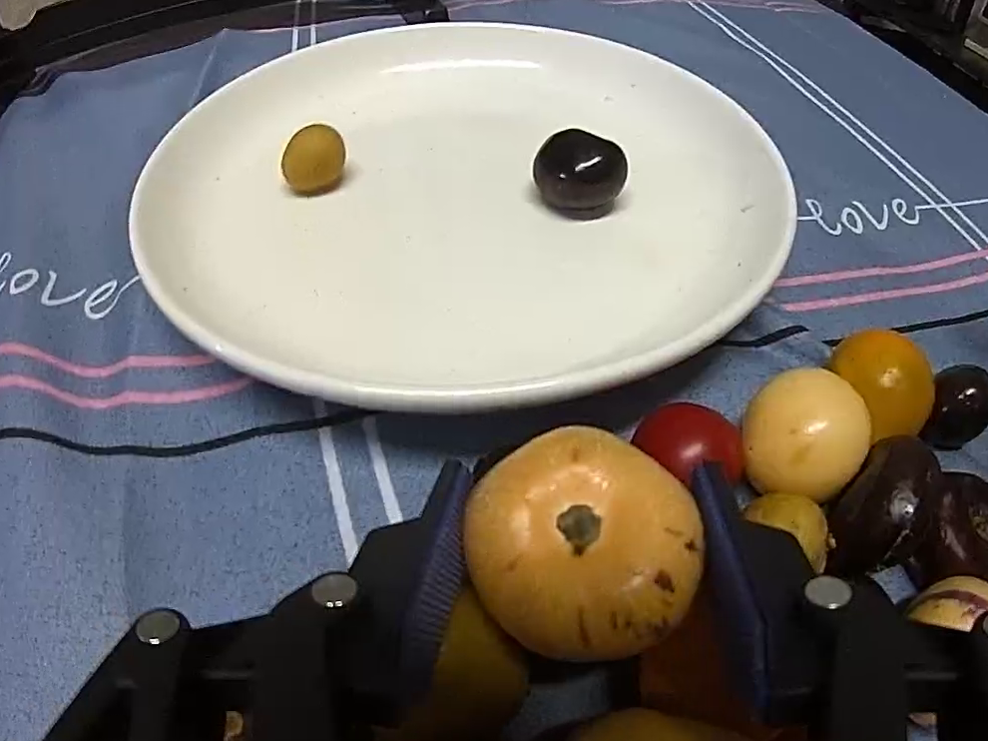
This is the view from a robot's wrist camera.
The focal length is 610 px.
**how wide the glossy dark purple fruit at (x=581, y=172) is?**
Close to 3.5 cm.

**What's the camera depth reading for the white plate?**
Around 19.0 cm.

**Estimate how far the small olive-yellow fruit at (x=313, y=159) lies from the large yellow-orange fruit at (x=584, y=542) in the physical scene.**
Just about 19.0 cm.

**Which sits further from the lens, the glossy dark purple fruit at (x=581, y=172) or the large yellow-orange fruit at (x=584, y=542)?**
The glossy dark purple fruit is the more distant one.

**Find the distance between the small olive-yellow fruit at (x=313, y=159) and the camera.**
22.0 cm, roughly.

